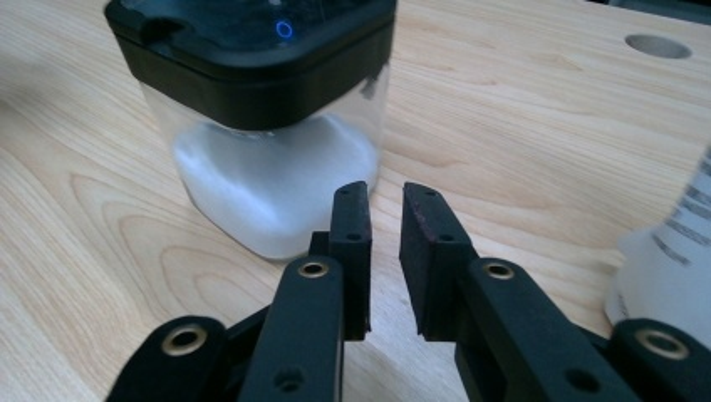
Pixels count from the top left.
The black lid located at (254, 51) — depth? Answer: About 0.090 meters.
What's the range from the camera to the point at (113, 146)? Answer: About 0.198 meters.
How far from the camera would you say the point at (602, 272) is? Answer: About 0.150 meters.
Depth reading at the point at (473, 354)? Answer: About 0.071 meters.
